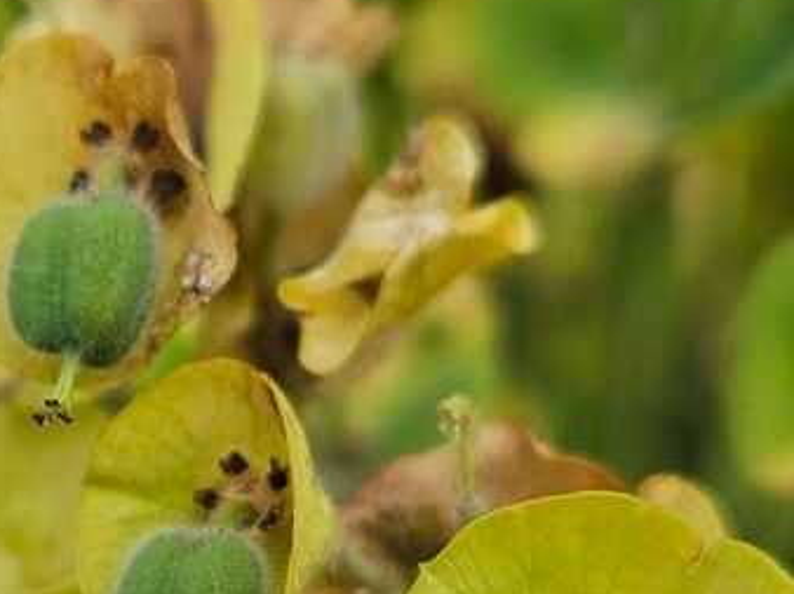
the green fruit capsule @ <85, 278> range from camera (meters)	0.088
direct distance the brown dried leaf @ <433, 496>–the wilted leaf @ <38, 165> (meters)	0.018
